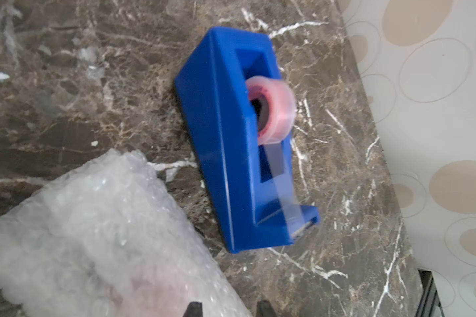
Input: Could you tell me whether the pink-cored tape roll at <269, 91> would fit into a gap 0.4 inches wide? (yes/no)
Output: No
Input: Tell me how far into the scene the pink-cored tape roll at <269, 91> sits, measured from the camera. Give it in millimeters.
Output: 147
